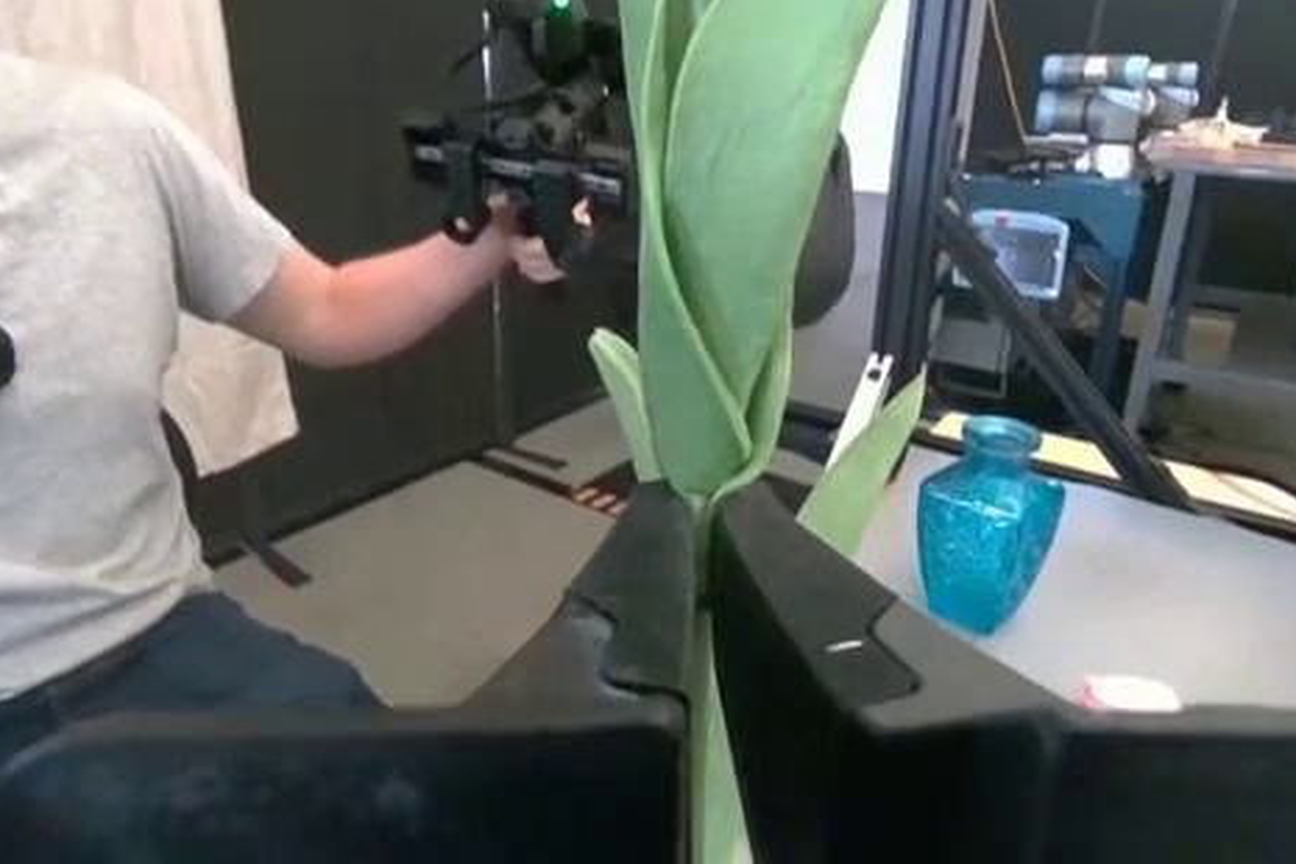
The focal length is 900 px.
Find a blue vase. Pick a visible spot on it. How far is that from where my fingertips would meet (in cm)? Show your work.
Where the fingertips would meet: at (708, 519), depth ≈ 10.9 cm
Blue vase: at (990, 505), depth ≈ 52.6 cm
Ahead = object depth - fingertip depth = 52.6 - 10.9 = 41.7 cm
Right of the fingertips ≈ 20.6 cm
Down from the fingertips ≈ 6.3 cm
Total distance = √(ahead² + right² + down²) = √(41.7² + 20.6² + 6.3²) = 46.9 cm
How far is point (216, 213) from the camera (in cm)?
72.2
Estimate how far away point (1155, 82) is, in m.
2.533
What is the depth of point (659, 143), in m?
0.105
